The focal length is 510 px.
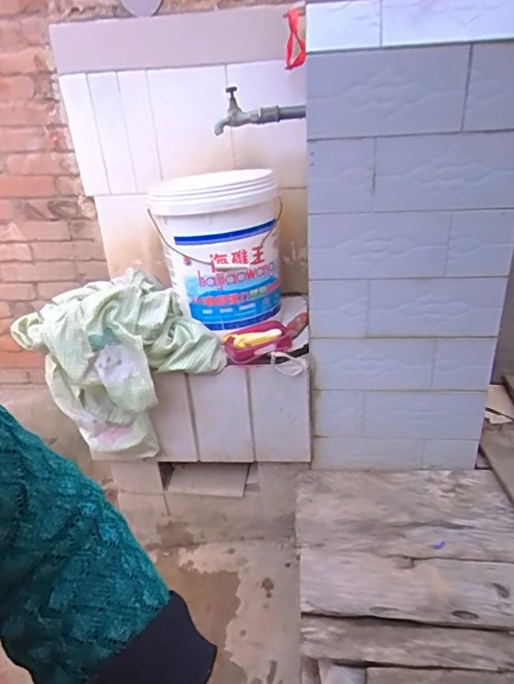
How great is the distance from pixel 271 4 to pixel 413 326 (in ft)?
2.57

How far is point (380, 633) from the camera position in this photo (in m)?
0.90

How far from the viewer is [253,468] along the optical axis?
1.36m

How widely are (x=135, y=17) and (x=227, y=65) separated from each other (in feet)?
0.83

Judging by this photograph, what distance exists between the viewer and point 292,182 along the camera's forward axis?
4.542ft

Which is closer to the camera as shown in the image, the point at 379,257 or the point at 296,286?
the point at 379,257

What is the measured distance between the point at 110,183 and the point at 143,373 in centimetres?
61.8

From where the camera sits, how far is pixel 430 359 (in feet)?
3.78

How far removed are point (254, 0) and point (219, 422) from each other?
0.98 meters

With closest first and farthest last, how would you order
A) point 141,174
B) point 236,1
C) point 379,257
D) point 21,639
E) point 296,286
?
1. point 21,639
2. point 379,257
3. point 236,1
4. point 141,174
5. point 296,286

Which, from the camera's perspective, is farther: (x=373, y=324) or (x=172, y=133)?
(x=172, y=133)

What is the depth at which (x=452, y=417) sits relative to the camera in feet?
4.02

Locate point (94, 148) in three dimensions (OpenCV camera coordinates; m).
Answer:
(-0.440, -0.524, 1.371)

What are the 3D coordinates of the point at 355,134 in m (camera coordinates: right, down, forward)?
(0.188, -0.396, 0.966)

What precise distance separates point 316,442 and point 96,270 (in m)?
0.85

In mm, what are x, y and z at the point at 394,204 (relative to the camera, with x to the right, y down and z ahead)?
(273, -273, 1004)

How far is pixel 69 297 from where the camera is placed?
128.3cm

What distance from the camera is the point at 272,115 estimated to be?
3.618 feet

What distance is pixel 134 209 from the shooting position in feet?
4.70

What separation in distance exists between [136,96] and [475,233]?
0.88 meters

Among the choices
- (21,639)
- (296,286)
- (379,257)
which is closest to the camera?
(21,639)

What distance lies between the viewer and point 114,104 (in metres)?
1.30

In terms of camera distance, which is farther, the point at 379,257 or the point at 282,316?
the point at 282,316
